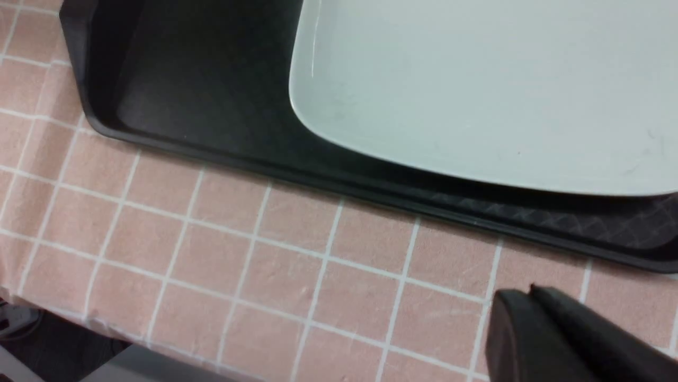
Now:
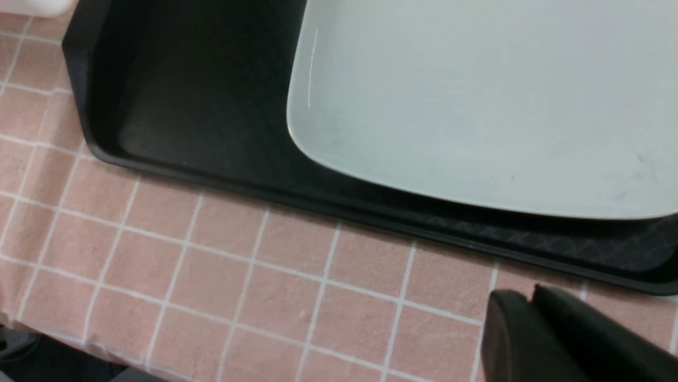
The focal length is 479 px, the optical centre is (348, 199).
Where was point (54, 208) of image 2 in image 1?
[53, 182]
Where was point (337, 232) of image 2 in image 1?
[339, 209]
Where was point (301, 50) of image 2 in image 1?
[304, 21]
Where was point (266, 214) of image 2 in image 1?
[267, 190]
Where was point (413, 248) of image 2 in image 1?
[416, 225]
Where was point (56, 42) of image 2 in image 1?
[53, 12]
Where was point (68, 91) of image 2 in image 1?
[66, 63]
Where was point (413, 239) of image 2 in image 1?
[417, 215]
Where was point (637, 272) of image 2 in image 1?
[643, 251]
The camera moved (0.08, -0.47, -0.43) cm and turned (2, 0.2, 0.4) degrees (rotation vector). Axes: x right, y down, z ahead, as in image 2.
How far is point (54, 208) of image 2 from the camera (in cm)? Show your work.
Same point in image 1: (53, 182)
Lens distortion: small
With the camera's turn undone = (53, 182) rotated by (-2, -0.2, -0.4) degrees = (51, 201)
Shift in y = 201 - 208 = -7 px, too small to triangulate
Depth ≈ 33.7 cm
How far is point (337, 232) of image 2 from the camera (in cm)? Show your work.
Same point in image 1: (339, 209)
Lens distortion: small
With the camera's turn undone = (339, 209) rotated by (-2, -0.2, -0.4) degrees = (337, 226)
Shift in y = 226 - 232 = -6 px, too small to triangulate
Depth ≈ 30.6 cm
